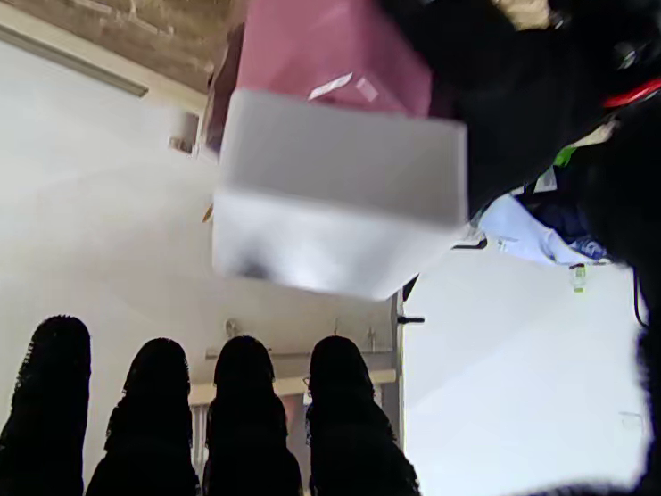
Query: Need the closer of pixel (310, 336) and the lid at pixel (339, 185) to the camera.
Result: The lid at pixel (339, 185)
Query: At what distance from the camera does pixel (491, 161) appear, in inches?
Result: 6.4 in
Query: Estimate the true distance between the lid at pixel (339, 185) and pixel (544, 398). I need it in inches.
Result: 88.2 in
